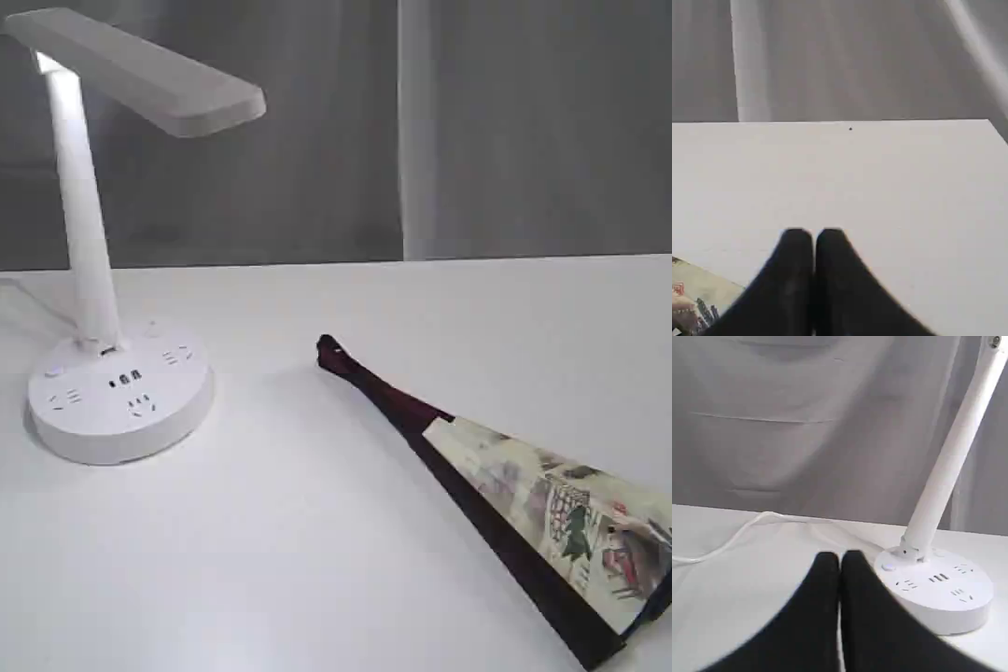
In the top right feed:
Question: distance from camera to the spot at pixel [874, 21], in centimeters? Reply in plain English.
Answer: The z-distance from the camera to the spot at pixel [874, 21] is 136.4 cm.

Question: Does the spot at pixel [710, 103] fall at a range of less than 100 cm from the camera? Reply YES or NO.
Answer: NO.

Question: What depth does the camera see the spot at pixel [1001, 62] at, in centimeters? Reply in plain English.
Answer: The spot at pixel [1001, 62] is at a depth of 143.3 cm.

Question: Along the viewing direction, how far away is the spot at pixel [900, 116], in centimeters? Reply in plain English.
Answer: Measured from the camera, the spot at pixel [900, 116] is 147.6 cm away.

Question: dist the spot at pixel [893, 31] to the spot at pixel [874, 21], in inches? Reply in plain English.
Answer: distance from the spot at pixel [893, 31] to the spot at pixel [874, 21] is roughly 2.3 in

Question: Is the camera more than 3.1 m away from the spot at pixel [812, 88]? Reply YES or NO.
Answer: NO.

